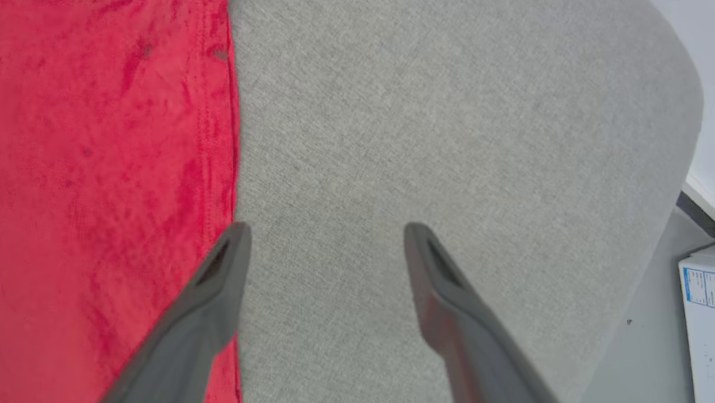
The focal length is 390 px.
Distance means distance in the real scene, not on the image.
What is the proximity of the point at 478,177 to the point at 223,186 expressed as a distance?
161 millimetres

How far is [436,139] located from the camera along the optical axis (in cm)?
24.9

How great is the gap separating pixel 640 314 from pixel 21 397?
972 mm

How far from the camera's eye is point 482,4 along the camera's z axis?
262 millimetres

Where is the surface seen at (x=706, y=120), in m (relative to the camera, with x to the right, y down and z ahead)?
(0.490, -0.114, 0.573)

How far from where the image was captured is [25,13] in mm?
176

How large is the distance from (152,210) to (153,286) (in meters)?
0.041

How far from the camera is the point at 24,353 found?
0.602ft

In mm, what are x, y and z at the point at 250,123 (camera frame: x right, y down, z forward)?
(-60, -44, 212)

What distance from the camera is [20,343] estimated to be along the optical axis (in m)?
0.183

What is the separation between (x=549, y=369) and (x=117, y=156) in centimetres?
31.8

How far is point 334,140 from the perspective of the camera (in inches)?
8.95

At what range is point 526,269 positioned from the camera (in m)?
0.275

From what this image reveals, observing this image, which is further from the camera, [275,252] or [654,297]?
[654,297]

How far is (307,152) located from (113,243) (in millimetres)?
116

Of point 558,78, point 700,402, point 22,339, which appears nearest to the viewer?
point 22,339

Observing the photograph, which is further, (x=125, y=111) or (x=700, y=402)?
(x=700, y=402)

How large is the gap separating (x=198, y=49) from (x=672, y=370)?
1.059 metres

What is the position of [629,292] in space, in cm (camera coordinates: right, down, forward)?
(21.4, 7.2, 31.8)

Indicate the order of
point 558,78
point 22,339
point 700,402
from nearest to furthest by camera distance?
point 22,339
point 558,78
point 700,402

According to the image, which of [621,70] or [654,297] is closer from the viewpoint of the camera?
[621,70]

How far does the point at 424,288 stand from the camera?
0.090 metres

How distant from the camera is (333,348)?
0.233 metres
